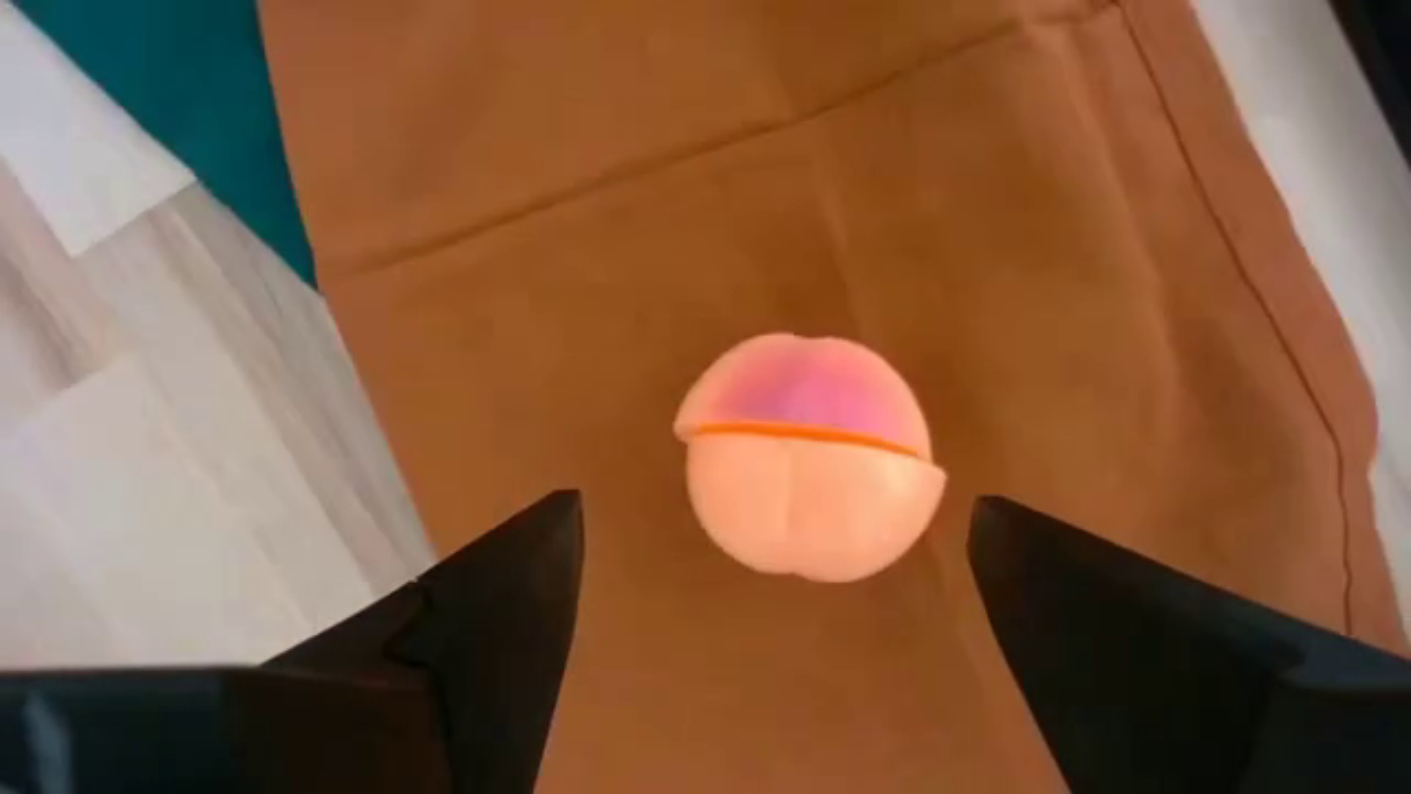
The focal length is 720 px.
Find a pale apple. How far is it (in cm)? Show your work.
Location: (808, 453)
Edge pixels: (761, 337), (852, 580)
Apparent size = √((852 - 761)² + (580 - 337)²) = 259 px
Physical size ≈ 5.3 cm
Depth = focal length · physical size / apparent size = 720 · 5.3 / 259 = 14.7 cm
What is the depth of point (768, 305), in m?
0.170
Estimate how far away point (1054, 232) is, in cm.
15.9
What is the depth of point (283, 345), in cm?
18.2
